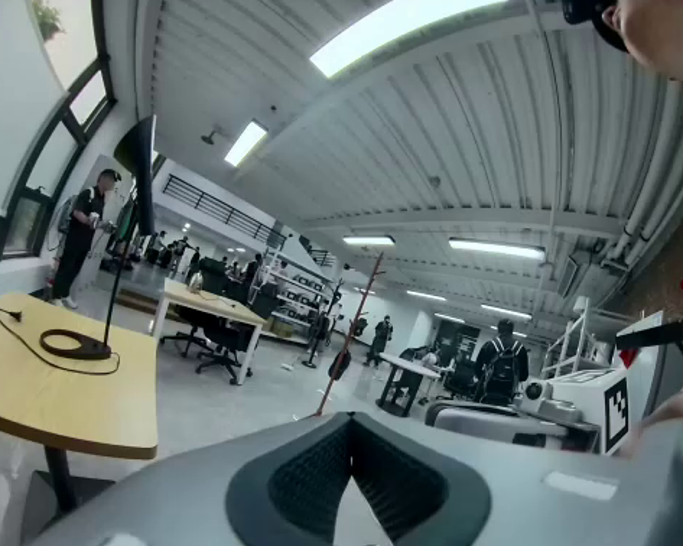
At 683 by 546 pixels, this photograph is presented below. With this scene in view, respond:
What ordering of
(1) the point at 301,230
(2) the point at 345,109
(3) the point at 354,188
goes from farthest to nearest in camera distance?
(1) the point at 301,230 → (3) the point at 354,188 → (2) the point at 345,109

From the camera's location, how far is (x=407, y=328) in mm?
5000

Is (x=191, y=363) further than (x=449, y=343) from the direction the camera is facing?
No

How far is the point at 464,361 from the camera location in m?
4.428

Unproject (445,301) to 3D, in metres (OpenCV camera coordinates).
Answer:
(2.546, 0.645, 4.977)

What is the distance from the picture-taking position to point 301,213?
15.676 ft

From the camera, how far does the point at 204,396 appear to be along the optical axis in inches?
59.83

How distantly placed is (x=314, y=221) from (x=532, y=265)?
423.3 centimetres

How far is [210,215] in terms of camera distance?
16.821 ft

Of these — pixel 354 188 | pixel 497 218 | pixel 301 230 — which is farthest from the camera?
pixel 301 230

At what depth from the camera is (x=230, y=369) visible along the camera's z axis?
6.623 feet

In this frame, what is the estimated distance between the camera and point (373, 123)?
1956 millimetres

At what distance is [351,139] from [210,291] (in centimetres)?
254.0

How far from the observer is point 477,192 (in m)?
2.214

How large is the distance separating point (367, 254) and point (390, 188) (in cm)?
233.4

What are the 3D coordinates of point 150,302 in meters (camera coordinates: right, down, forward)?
(-3.169, 0.386, 2.946)

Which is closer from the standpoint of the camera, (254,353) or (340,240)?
(254,353)

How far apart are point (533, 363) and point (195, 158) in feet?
28.647

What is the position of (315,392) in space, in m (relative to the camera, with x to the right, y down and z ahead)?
(-0.356, 1.571, 2.601)

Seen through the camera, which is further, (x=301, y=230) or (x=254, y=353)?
(x=301, y=230)

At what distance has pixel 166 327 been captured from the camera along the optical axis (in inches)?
101.03

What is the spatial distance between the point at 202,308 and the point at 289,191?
290.1 centimetres

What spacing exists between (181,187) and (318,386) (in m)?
6.095
